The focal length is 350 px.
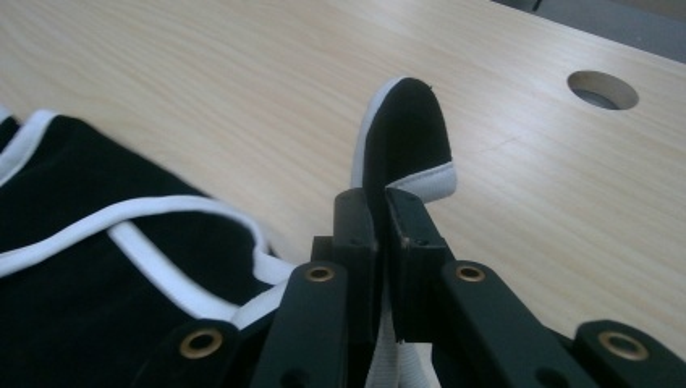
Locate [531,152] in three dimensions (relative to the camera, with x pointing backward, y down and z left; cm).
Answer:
(-22.7, -2.7, -12.3)

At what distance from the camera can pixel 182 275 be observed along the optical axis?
0.532 feet

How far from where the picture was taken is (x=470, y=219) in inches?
7.65

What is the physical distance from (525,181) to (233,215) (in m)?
0.170

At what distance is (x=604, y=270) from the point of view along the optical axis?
6.97 inches

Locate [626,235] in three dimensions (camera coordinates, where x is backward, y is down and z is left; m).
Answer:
(-0.190, 0.023, -0.155)

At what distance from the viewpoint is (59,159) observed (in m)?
0.201

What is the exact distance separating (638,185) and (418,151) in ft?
0.584

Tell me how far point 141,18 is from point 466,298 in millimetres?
372

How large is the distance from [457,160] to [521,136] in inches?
2.16

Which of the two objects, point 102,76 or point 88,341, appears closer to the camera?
point 88,341

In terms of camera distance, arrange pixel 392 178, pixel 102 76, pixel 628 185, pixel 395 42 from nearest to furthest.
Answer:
pixel 392 178 < pixel 628 185 < pixel 102 76 < pixel 395 42

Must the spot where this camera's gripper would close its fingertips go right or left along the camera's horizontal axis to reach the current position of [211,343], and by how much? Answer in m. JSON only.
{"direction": "left", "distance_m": 0.031}

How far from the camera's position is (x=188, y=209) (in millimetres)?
183

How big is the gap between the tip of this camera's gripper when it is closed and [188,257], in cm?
10.2

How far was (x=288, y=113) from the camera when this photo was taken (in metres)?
0.243

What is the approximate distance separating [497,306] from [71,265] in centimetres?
18.6

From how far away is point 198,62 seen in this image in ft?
0.912

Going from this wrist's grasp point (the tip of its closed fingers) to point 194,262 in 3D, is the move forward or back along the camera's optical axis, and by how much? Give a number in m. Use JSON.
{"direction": "forward", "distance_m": 0.054}

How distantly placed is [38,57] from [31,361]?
0.249m

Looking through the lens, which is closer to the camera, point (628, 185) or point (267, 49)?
point (628, 185)

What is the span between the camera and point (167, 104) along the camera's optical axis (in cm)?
24.6

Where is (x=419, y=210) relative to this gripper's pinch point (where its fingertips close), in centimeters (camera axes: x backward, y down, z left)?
(2.3, -0.2, -1.1)

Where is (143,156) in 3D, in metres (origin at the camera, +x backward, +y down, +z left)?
(-0.216, -0.023, 0.123)

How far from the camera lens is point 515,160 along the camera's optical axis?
0.222 meters

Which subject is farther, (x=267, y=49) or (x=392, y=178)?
(x=267, y=49)

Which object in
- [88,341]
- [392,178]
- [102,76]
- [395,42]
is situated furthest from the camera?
[395,42]
